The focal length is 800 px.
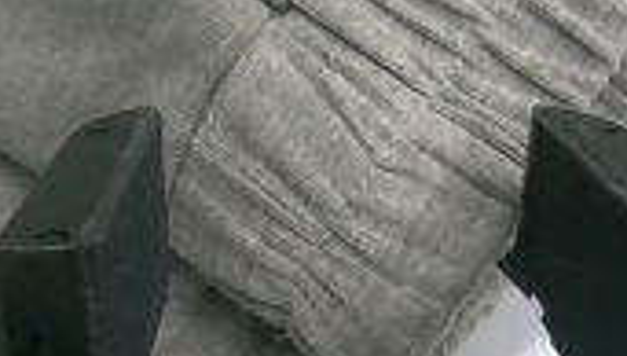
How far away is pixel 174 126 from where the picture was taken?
0.351 feet

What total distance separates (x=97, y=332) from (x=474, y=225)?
0.165ft

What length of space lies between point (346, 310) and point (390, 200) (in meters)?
0.015

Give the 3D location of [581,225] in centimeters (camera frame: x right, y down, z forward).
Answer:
(2.9, 0.5, 8.8)

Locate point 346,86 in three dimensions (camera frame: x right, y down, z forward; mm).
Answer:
(4, -12, 104)

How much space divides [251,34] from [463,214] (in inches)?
1.42

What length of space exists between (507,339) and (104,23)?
8.5 centimetres

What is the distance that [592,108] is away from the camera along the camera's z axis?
0.116 meters

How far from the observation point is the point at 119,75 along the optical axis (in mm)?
109

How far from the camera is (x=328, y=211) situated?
10.1 centimetres

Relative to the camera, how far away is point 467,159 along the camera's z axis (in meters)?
0.102

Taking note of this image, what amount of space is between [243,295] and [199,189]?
0.050ft

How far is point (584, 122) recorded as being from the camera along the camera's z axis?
96 mm

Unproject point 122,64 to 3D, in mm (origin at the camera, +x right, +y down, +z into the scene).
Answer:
(-26, -15, 108)

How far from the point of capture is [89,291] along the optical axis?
71 millimetres

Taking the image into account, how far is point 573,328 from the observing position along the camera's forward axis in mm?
90

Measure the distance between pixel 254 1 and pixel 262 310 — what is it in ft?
0.133

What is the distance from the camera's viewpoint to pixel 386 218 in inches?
3.95
